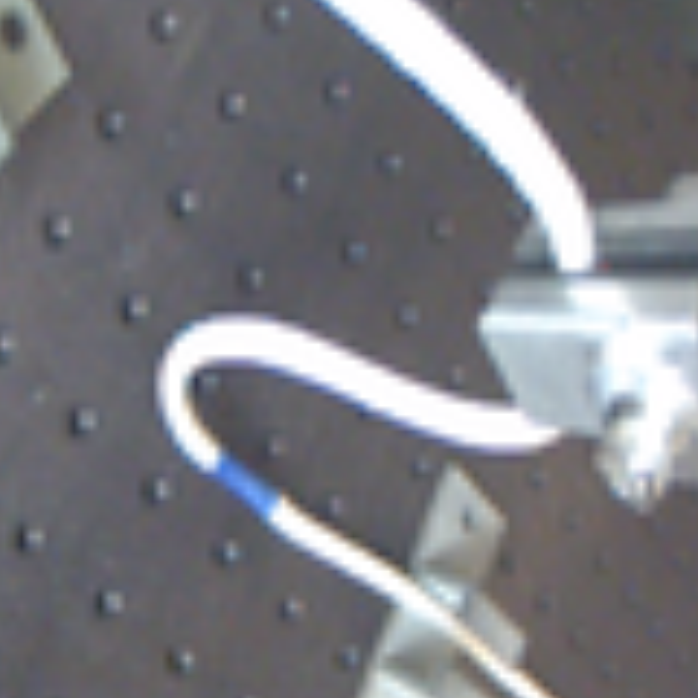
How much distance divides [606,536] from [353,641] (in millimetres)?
124

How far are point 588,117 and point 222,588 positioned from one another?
19.2cm

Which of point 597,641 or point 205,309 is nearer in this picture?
point 205,309

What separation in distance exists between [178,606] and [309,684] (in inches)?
1.91

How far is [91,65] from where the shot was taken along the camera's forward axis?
21.6 cm

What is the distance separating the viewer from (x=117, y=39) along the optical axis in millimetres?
220

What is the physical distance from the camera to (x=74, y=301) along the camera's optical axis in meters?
0.215

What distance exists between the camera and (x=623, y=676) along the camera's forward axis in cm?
35.8

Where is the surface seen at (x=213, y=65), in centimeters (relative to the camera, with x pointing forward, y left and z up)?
(23.7, 3.6, 5.7)

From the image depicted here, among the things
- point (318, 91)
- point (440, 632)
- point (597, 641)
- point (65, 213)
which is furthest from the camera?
point (597, 641)

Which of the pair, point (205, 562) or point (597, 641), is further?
point (597, 641)

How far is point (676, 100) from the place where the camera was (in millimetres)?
373

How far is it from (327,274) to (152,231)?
55 millimetres

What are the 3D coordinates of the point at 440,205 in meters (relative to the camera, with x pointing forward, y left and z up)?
(0.288, -0.029, 0.034)

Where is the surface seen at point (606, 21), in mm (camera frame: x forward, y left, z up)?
(342, -101, 96)

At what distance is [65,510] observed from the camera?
21.5 centimetres

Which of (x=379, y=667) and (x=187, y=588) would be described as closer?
(x=187, y=588)

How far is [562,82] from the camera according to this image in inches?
12.79

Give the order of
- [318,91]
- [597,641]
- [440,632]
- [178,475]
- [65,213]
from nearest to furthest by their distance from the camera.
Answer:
[65,213]
[178,475]
[318,91]
[440,632]
[597,641]

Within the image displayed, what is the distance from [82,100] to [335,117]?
0.078m

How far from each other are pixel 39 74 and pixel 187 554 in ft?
0.327

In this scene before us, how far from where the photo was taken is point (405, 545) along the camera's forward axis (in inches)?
11.15

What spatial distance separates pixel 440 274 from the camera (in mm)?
289
